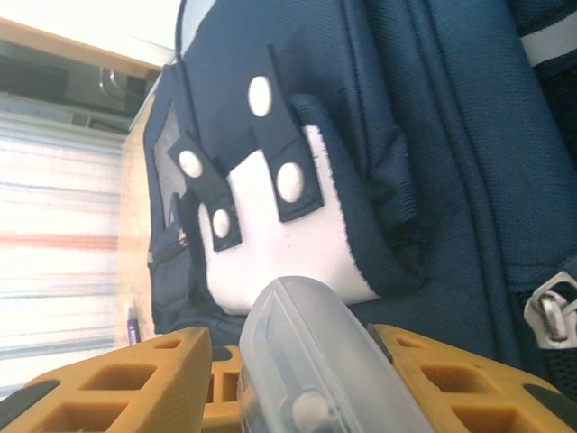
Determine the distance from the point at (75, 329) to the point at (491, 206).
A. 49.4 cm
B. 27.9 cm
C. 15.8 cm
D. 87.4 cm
D
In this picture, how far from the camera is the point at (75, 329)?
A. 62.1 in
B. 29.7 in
B
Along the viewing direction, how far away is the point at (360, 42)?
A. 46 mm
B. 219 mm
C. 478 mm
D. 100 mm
D
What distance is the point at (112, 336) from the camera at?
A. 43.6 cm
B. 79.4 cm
B
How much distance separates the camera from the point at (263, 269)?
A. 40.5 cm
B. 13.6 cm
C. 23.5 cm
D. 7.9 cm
B
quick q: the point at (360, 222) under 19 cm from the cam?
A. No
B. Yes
B
